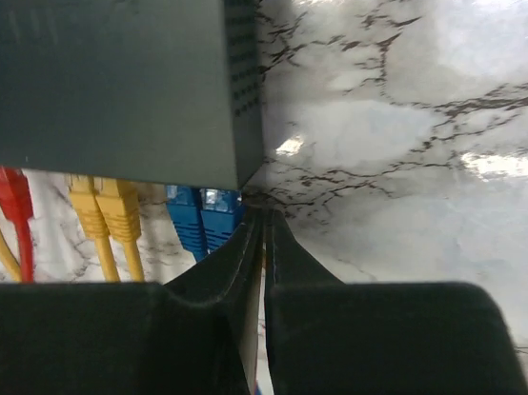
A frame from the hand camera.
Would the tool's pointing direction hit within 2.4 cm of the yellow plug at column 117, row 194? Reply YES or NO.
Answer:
NO.
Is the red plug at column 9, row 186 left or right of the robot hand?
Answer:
Left.
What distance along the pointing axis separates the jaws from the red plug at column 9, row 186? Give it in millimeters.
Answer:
24 mm.
